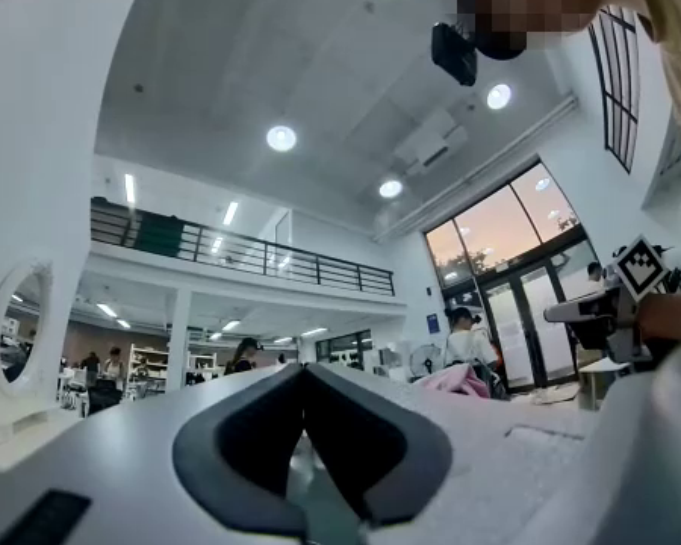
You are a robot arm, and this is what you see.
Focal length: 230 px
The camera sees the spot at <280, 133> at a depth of 12.5 feet.
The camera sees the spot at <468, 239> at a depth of 19.9 feet.
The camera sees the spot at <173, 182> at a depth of 17.2 feet.
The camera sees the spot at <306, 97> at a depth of 13.6 feet.
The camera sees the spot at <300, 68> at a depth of 11.7 feet.
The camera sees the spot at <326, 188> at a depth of 21.9 feet.
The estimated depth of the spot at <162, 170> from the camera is 15.0 feet.
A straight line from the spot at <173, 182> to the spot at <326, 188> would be 15.2 feet long.
